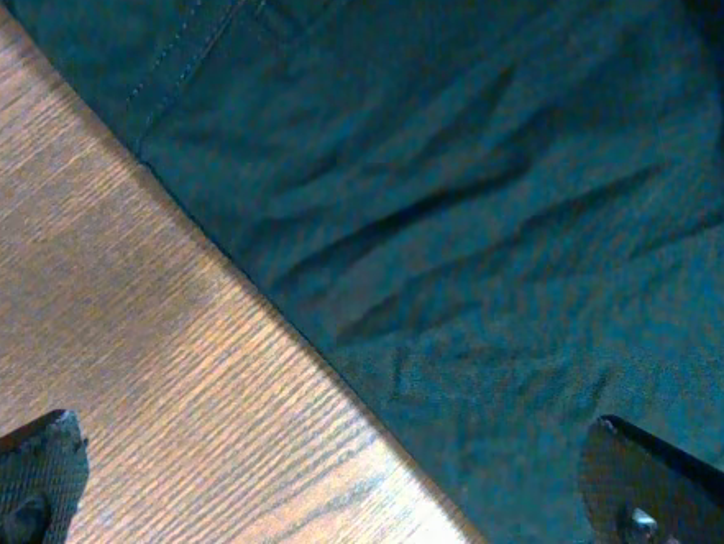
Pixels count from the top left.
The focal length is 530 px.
Question: Relative to my fingertips, how far to the side is the large dark navy garment at column 509, row 152? (in mm) Roughly is fine. Leave out the unit. Use signs: + is left.
Answer: -68

Question: how much further does the gripper need to advance to be level with the large dark navy garment at column 509, row 152
(in mm) Roughly is fine. Leave out the unit.
Answer: 133

Question: Vertical offset of the large dark navy garment at column 509, row 152 w.r.t. gripper axis, gripper frame. (in mm) Roughly is fine. Leave out the unit. Positive means up.
Answer: 18

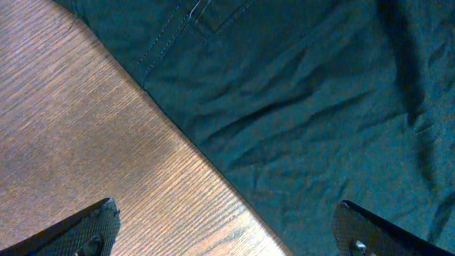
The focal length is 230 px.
Question: Relative to my fingertips, how far to the side is the large dark navy garment at column 302, row 85? (in mm) Roughly is fine. Leave out the unit. Use signs: + is left.
Answer: -68

Question: how much further does the gripper need to advance to be level with the large dark navy garment at column 302, row 85
(in mm) Roughly is fine. Leave out the unit.
Answer: 131

Question: Vertical offset of the large dark navy garment at column 302, row 85 w.r.t. gripper axis, gripper frame. (in mm) Roughly is fine. Leave out the unit. Positive means up.
Answer: 19

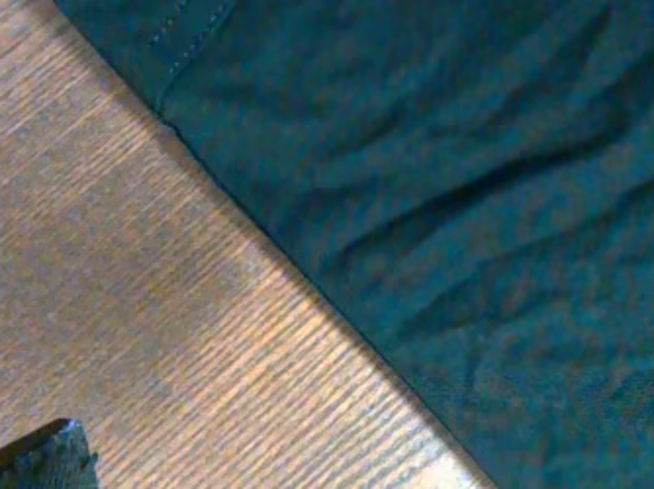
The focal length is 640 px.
Question: Relative to my fingertips, how far to the side is the large dark navy garment at column 600, row 110? (in mm) Roughly is fine. Leave out the unit. Use signs: + is left.
Answer: -68

Question: how much further does the gripper need to advance to be level with the large dark navy garment at column 600, row 110
(in mm) Roughly is fine. Leave out the unit.
Answer: 131

Question: Vertical offset of the large dark navy garment at column 600, row 110 w.r.t. gripper axis, gripper frame. (in mm) Roughly is fine. Leave out the unit. Count up as positive.
Answer: 19

